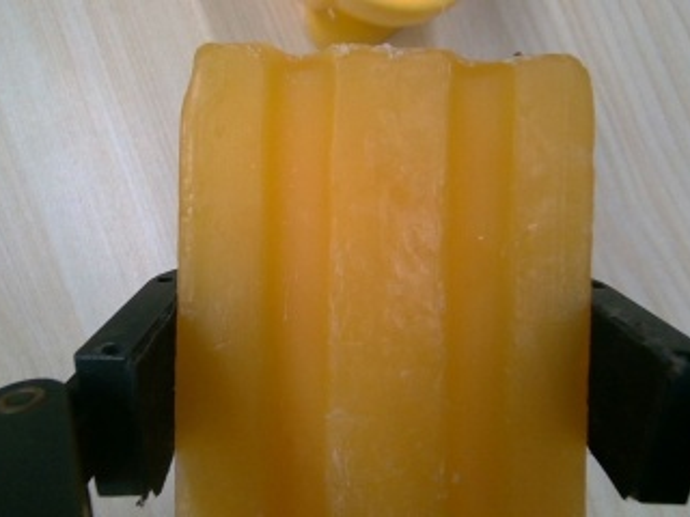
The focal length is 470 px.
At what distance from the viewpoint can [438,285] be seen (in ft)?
0.247

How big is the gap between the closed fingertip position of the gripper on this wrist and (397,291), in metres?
0.039

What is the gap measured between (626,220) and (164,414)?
170 mm

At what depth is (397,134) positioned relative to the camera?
74 mm

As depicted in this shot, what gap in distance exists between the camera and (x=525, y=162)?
7.5 centimetres

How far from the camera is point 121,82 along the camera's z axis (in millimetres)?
167

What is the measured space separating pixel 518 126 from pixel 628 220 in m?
0.125

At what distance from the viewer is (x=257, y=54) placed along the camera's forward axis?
0.246ft

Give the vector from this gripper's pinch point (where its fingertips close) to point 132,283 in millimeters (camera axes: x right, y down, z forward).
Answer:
(-80, 0, 51)

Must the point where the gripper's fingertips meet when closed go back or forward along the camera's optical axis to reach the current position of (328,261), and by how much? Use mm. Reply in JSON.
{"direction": "back", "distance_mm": 38}

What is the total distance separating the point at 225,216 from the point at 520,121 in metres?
0.049

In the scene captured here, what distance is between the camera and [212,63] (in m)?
0.074

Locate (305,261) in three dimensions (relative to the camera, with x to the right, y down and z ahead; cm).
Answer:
(-0.6, 0.1, 7.5)

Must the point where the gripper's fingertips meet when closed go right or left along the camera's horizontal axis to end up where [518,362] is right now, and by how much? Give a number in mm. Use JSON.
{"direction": "right", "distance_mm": 24}

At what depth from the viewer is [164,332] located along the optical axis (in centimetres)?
7.3

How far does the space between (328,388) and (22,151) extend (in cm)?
15.6

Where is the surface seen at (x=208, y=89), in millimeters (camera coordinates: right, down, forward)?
(-22, -27, 74)

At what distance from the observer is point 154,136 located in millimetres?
166

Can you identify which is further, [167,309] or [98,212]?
[98,212]

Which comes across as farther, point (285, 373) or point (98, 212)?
point (98, 212)

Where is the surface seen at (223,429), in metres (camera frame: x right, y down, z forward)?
(-0.020, 0.028, 0.075)

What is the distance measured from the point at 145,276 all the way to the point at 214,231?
4.12 inches

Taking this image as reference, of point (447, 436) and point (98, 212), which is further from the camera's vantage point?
point (98, 212)

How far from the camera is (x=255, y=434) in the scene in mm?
75
